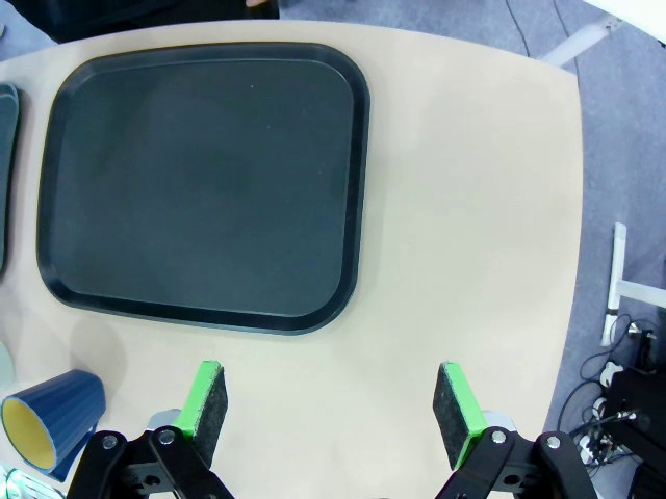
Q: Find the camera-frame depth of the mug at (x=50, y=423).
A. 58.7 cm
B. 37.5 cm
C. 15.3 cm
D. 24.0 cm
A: D
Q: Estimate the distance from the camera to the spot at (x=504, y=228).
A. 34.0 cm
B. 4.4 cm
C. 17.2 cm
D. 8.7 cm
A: A
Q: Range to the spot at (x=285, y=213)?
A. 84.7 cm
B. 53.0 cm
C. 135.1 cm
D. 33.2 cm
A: D
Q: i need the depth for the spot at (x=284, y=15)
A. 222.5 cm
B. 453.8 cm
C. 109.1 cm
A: C
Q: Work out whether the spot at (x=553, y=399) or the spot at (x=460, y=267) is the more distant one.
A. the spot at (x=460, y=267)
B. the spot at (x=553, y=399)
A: B
